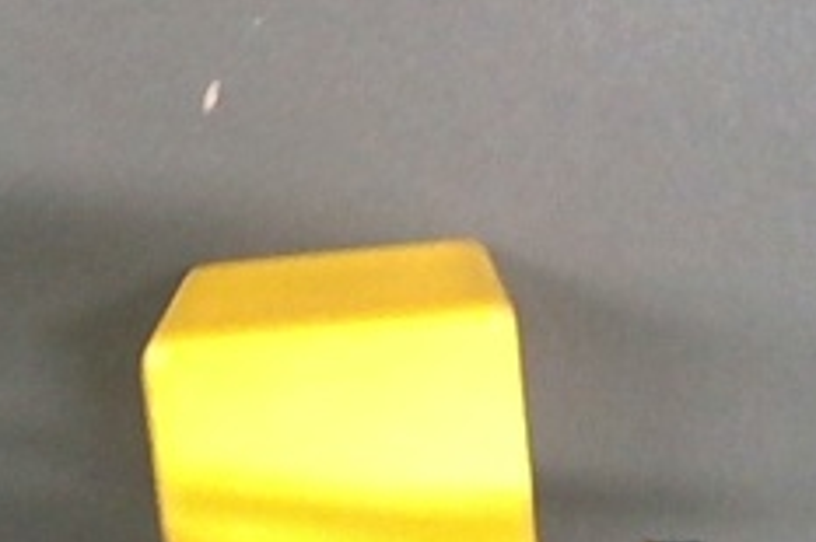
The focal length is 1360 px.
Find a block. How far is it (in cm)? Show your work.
Pixel: (337, 463)
Edges: (157, 484), (530, 449)
Size in pixels = sqrt((530 - 157)^2 + (484 - 449)^2) = 375 px
Physical size: about 4.9 cm
Distance from the camera = focal length * physical size / size in pixels = 1360 * 4.9 / 375 = 17.8 cm
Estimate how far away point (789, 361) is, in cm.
22.7
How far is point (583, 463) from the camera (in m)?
0.229
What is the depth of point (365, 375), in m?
0.177
